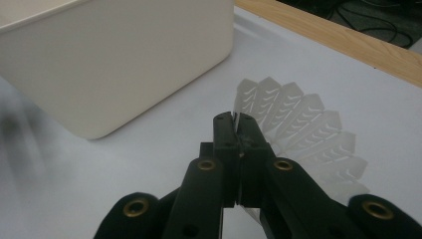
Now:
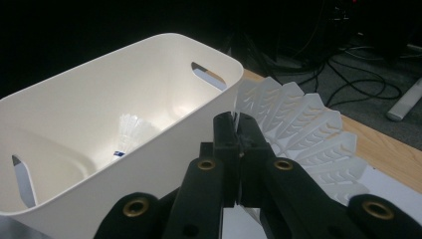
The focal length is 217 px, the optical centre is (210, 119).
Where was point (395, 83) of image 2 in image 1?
[408, 31]
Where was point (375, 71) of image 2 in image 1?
[388, 19]
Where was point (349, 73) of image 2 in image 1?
[359, 21]
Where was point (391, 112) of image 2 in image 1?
hidden
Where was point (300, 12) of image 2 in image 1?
out of view
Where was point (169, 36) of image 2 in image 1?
out of view
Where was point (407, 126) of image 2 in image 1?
hidden
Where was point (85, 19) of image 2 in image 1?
out of view
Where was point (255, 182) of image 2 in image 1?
on the gripper
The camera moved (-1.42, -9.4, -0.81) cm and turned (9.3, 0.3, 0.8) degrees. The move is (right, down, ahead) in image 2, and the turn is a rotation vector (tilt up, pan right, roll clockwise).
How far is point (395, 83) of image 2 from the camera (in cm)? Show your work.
Match in image 1: (408, 31)
Lens distortion: small
With the camera's turn undone = (408, 31) rotated by (-9.3, -0.3, -0.8) degrees = (395, 68)
Shift in y = 68 - 83 = -15 px
Pixels from centre = 68 - 119 = -51 px
Depth = (focal length · move down - pixels from centre · move ahead) / shift = (217 · (-9.4) - (-51) · (-0.81)) / (-15) = (-2039.8 - 41.31) / (-15) = -2081.11 / (-15) = 138.7 cm
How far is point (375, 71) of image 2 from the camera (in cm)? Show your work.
Match in image 1: (388, 19)
Lens distortion: small
With the camera's turn undone = (388, 19) rotated by (-9.3, -0.3, -0.8) degrees = (375, 57)
Shift in y = 57 - 71 = -14 px
Pixels from centre = 57 - 119 = -62 px
Depth = (focal length · move down - pixels from centre · move ahead) / shift = (217 · (-9.4) - (-62) · (-0.81)) / (-14) = (-2039.8 - 50.22) / (-14) = -2090.02 / (-14) = 149.3 cm
